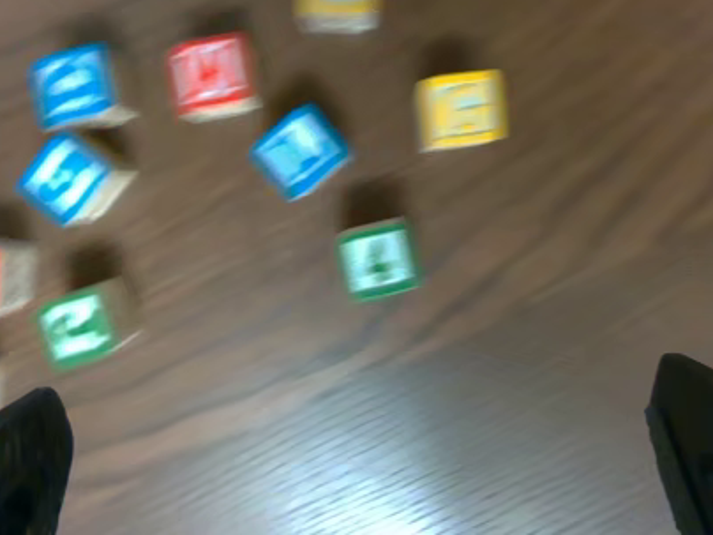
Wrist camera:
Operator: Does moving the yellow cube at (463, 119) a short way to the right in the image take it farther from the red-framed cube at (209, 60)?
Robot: yes
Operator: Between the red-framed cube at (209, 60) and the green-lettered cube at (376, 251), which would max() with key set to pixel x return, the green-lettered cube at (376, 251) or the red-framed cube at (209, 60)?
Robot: the green-lettered cube
